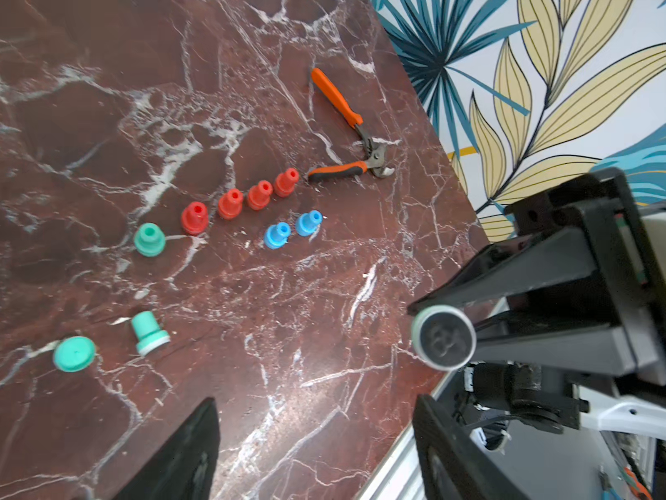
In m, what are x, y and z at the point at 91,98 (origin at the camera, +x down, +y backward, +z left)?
(-0.149, -0.280, 0.256)

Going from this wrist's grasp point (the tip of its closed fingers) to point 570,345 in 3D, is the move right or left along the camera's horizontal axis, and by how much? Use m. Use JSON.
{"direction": "right", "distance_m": 0.110}

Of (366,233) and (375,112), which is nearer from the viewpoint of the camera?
(366,233)

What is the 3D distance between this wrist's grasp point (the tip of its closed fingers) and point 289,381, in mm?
253

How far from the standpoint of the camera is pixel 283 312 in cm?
34.2

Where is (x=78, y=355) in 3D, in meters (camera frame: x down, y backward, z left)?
(0.084, -0.227, 0.218)

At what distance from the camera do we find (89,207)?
0.846 ft

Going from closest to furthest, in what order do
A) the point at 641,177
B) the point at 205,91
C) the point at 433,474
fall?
1. the point at 433,474
2. the point at 205,91
3. the point at 641,177

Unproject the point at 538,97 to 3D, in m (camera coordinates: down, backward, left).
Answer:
(-0.263, -0.538, -0.375)

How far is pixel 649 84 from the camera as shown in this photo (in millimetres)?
444

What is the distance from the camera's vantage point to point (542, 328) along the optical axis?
0.138 m

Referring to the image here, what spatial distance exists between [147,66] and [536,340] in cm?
43.9

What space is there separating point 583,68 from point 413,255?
1.300ft

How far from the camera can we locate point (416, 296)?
47.5 cm

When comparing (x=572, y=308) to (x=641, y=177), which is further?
(x=641, y=177)

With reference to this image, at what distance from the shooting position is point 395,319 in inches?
17.23

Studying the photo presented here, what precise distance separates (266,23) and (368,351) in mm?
498

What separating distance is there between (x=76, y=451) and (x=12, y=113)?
287 millimetres

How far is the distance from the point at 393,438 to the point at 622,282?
1.123 ft

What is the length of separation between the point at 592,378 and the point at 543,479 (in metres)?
0.553

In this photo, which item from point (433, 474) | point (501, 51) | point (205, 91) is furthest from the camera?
point (501, 51)

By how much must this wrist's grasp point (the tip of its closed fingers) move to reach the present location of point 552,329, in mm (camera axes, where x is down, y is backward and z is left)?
(-16, -40, -106)

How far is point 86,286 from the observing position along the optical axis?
243 mm

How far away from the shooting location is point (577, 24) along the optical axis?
1.541ft

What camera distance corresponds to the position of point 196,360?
0.278m

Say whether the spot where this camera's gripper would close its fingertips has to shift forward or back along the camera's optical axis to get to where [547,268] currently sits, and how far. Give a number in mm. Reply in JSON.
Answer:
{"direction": "forward", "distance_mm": 39}
